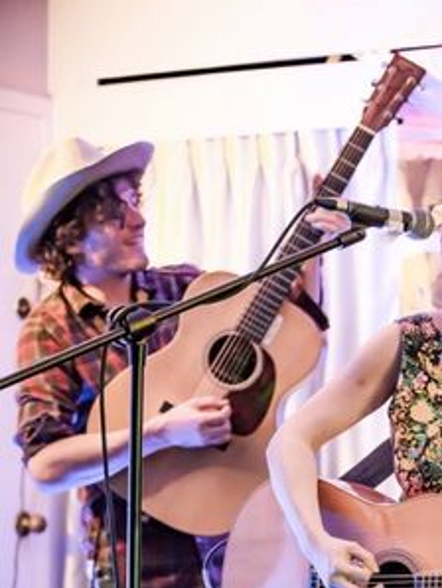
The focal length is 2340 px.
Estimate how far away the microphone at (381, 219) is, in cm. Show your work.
Edges: (316, 206), (435, 223)
Physical span across the view ≈ 18.0 cm
Span in the image = √((435 − 316)² + (223 − 206)²) = 120 px
Distance from the camera = focal length × physical span ÷ span in the image = 2340 × 18.0 ÷ 120 = 351.0 cm
